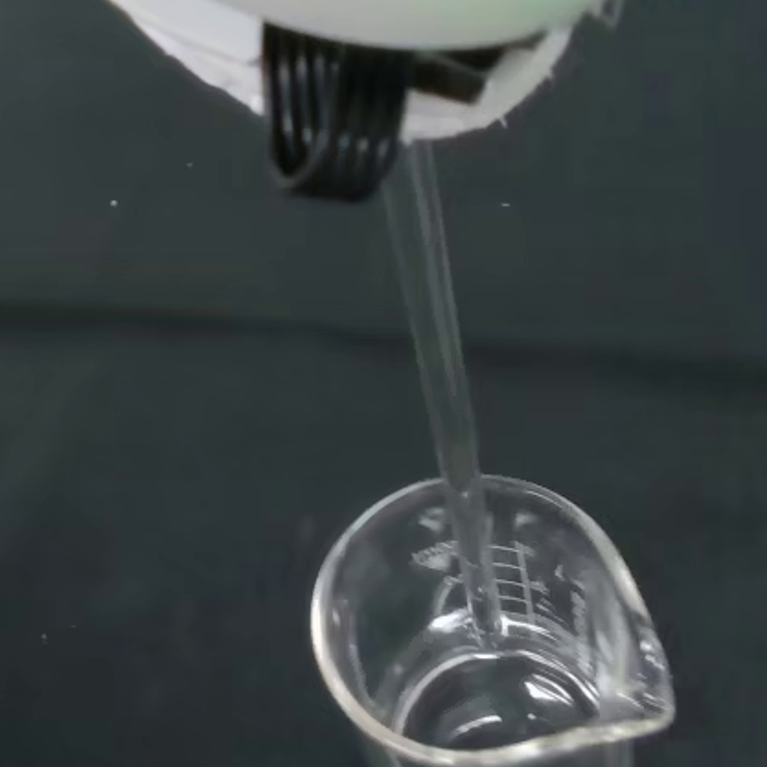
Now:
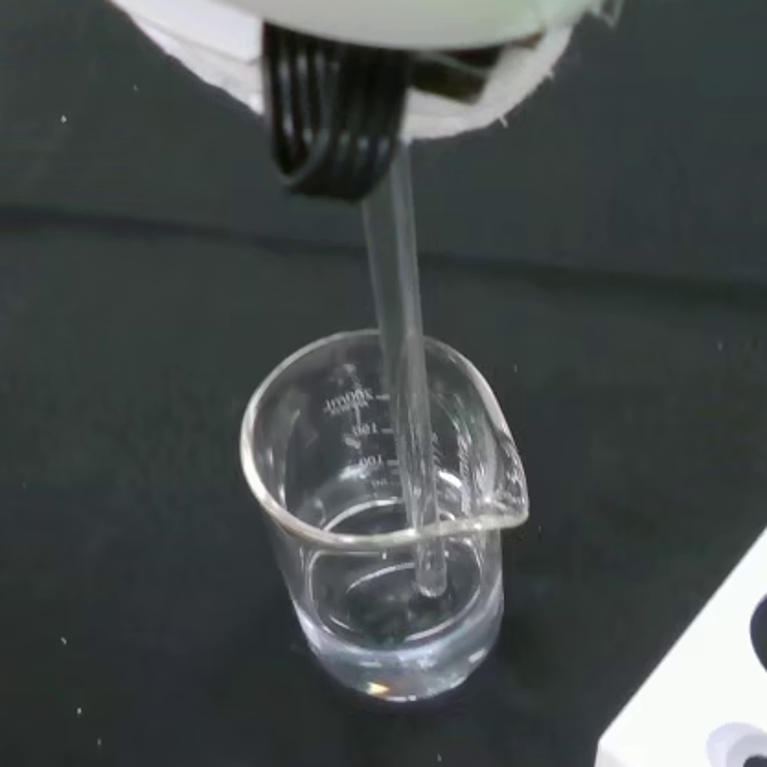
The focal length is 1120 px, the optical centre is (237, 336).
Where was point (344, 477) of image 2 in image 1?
[434, 627]
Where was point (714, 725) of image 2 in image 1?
out of view
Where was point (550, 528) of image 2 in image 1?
[683, 682]
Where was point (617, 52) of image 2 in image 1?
[719, 103]
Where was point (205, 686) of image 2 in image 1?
out of view
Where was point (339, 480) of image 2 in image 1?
[428, 633]
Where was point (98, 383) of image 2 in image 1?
[153, 502]
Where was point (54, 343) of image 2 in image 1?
[105, 456]
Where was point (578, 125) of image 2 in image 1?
[681, 189]
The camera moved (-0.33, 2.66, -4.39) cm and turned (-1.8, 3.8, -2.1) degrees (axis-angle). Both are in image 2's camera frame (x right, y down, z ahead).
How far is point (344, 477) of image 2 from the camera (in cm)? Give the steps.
Match in image 1: (434, 627)
Lens distortion: small
With the camera's turn undone = (434, 627) rotated by (1.8, -3.8, 2.1) degrees = (347, 593)
Disparity in y = 593 - 477 = 116 px
Pixels from centre = 593 - 336 = 257 px
Depth = (focal length * move down - pixels from centre * move ahead) / disparity = (1120 * 2.66 - 257 * (-4.39)) / 116 = (2979.2 - (-1128.23)) / 116 = 4107.43 / 116 = 35.4 cm
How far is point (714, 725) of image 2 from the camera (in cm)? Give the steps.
Match in image 1: out of view, so can't triangulate
Estimated depth ~ 23.7 cm
